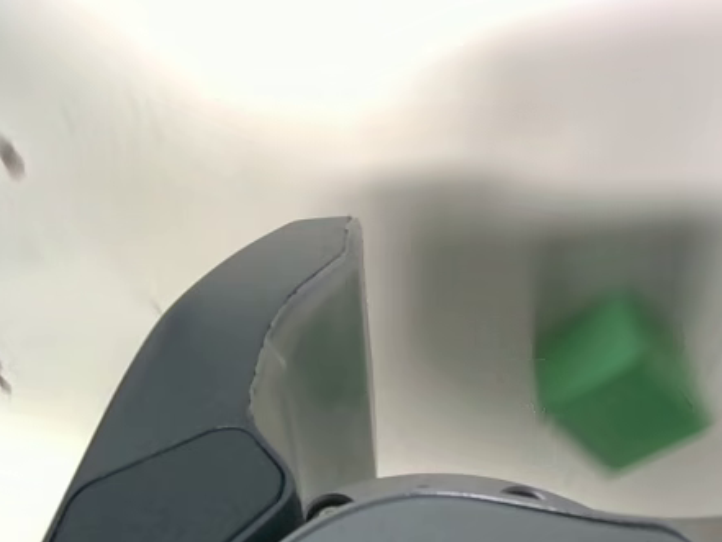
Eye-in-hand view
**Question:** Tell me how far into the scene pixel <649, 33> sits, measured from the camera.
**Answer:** approx. 182 mm

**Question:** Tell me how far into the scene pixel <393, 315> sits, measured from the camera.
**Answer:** approx. 250 mm

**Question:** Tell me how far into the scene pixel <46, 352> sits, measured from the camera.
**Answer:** approx. 295 mm

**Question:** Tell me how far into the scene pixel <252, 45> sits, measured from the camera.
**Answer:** approx. 202 mm

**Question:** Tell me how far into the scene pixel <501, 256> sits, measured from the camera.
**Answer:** approx. 228 mm

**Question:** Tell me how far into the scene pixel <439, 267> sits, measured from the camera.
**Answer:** approx. 235 mm

